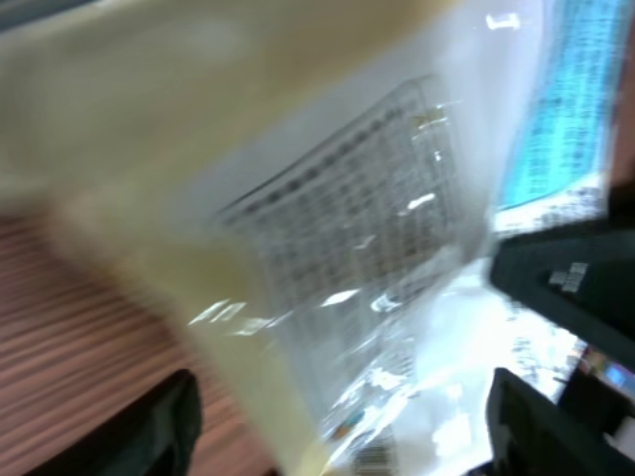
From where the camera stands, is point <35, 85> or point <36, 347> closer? Going with point <35, 85>.
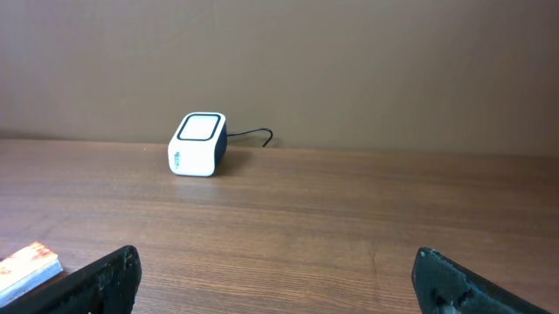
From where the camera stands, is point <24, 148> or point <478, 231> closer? Going with point <478, 231>.
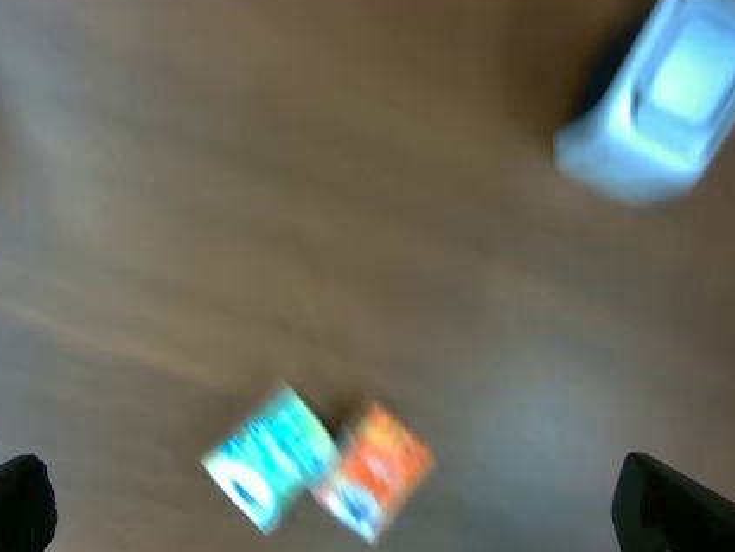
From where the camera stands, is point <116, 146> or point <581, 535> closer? Going with point <116, 146>.
